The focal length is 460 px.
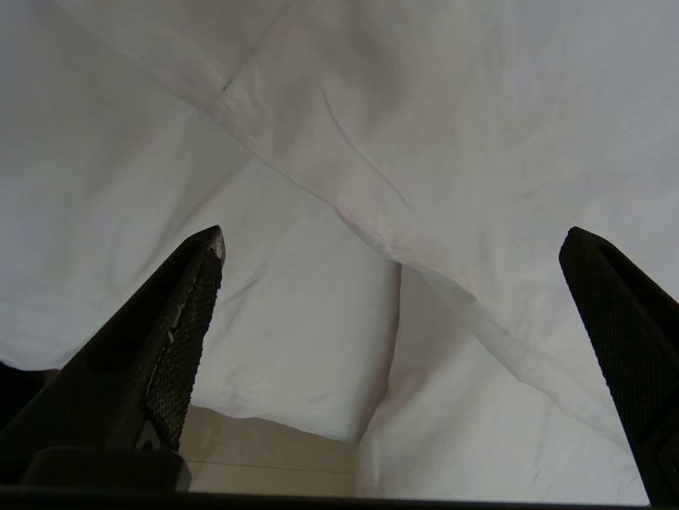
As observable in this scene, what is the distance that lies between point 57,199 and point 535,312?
0.179 metres

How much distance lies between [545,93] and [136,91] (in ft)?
0.397

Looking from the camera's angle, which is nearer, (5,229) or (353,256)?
(5,229)

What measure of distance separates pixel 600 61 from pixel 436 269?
0.272ft

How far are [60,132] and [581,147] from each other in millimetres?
161

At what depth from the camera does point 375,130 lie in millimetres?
131

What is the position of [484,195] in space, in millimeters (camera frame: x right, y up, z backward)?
(48, 20, -153)

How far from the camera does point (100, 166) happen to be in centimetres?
13.4

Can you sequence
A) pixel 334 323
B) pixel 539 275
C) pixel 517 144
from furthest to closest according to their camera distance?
pixel 334 323, pixel 539 275, pixel 517 144

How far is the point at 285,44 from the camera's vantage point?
114 millimetres

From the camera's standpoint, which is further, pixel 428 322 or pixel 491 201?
pixel 428 322

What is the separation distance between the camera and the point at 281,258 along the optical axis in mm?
186

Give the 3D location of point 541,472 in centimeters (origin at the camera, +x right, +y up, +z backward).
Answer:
(12.9, -13.9, -28.8)

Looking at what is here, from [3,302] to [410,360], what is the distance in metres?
0.161

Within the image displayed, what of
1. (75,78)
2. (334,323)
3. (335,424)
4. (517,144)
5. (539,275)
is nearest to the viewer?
(75,78)

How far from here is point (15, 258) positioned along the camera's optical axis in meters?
0.135

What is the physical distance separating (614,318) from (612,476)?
0.361 m

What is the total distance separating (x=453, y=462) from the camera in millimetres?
241

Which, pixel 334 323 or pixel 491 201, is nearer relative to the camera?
pixel 491 201

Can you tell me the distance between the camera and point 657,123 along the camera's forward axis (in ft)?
0.524

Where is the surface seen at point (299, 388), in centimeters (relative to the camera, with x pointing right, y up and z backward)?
(-2.0, -6.8, -23.6)

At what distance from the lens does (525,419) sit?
0.799ft

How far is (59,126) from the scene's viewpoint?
12.4cm
